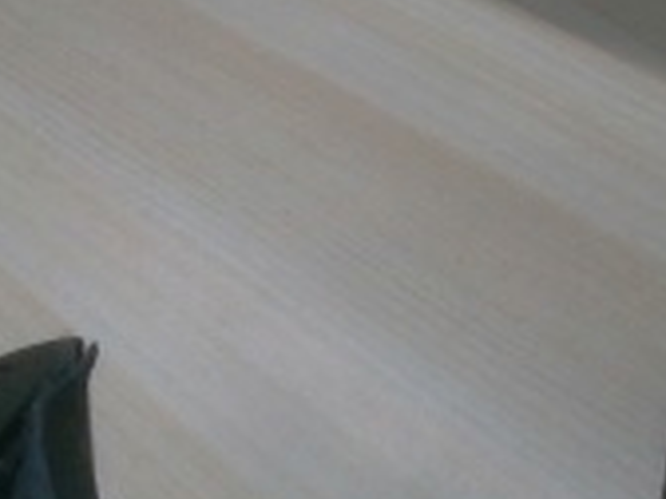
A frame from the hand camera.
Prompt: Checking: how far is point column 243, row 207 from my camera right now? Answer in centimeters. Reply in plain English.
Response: Point column 243, row 207 is at a depth of 18.5 centimeters.

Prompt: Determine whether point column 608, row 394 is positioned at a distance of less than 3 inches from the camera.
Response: no

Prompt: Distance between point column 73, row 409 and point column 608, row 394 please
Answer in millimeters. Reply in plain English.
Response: The segment joining point column 73, row 409 and point column 608, row 394 has a length of 100 millimeters.

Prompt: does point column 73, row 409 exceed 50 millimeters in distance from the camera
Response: yes

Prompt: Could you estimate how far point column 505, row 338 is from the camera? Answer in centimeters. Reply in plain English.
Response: The distance from the camera to point column 505, row 338 is 16.1 centimeters.

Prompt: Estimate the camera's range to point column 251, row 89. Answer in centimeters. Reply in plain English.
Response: From the viewpoint of this photo, point column 251, row 89 is 20.4 centimeters away.

